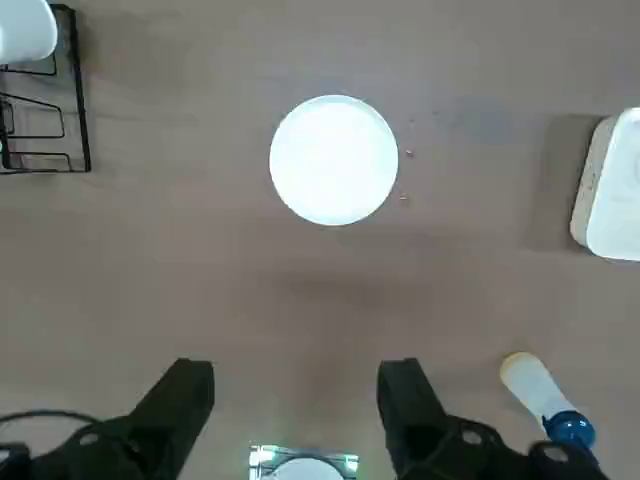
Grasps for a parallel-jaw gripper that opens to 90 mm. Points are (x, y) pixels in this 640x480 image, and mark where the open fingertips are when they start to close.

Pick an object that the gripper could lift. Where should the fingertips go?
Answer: [[346, 167], [403, 169]]

